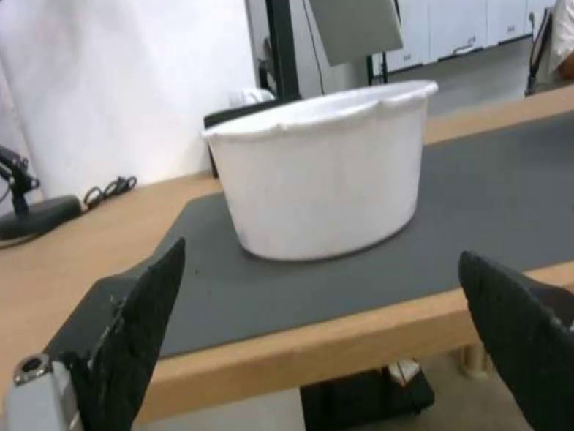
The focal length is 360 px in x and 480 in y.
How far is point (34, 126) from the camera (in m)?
0.809
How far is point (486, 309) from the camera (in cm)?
11.0
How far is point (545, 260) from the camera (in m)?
0.259
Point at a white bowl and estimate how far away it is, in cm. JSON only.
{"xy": [321, 171], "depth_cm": 28.4}
